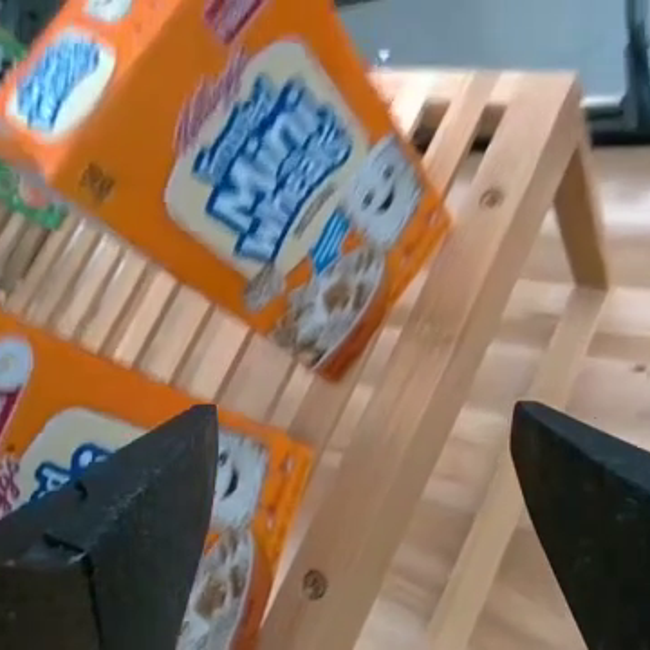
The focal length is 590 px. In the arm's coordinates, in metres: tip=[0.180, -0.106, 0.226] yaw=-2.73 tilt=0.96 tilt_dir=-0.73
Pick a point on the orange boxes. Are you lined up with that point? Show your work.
Orange boxes: at (233, 163)
Spot straight below the gripper: (586, 555)
Offset right in the picture ≈ -0.024 m
Offset up in the picture ≈ 0.061 m
Picture right, in the arm's axes = (cos(yaw), sin(yaw)) = (cos(-2.73), sin(-2.73)) = (-0.916, -0.400)
Picture up, in the arm's axes = (-sin(yaw), cos(yaw)) = (0.400, -0.916)
Move = offset right × picture right + offset up × picture up = -0.024 × (-0.916, -0.400) + 0.061 × (0.400, -0.916) = (0.046, -0.046) m
Target = tip + move = (0.180, -0.106) + (0.046, -0.046) = (0.226, -0.152) m
Distance to move = √(0.046² + (-0.046)²) = 0.065 m
Lined up (within 0.02 m)? 0.065 ≥ 0.02, so no
